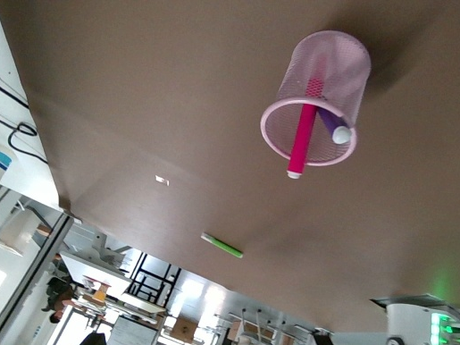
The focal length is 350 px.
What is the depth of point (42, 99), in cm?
62.4
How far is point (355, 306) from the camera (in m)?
1.068
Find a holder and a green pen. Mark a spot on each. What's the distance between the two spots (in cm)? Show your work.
Holder: at (322, 76), depth ≈ 31.9 cm
Green pen: at (222, 246), depth ≈ 96.9 cm
Offset in the image plane ≈ 24.3 cm
Depth offset = 96.9 - 31.9 = 65.0 cm
Straight-line distance = √(offset in the image plane² + depth offset²) = √(24.3² + 65.0²) = 69.4 cm
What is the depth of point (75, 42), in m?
0.467
